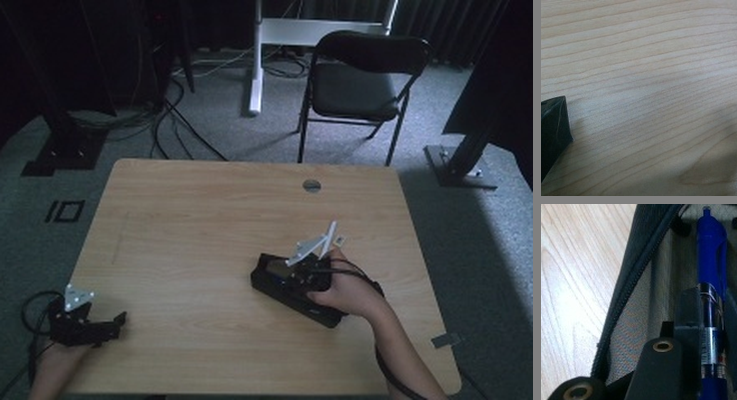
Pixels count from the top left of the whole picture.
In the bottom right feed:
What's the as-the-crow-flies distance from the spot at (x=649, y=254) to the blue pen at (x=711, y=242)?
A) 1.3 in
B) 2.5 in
B)
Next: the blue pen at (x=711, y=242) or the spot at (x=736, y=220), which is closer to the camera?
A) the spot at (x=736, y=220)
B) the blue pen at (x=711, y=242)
B)
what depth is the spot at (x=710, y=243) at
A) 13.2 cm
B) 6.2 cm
A)
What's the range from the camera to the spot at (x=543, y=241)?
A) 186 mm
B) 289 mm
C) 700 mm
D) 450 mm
A)
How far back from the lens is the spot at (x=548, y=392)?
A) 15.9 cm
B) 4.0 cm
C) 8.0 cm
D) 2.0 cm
A)
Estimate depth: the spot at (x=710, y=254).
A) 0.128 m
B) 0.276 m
A)
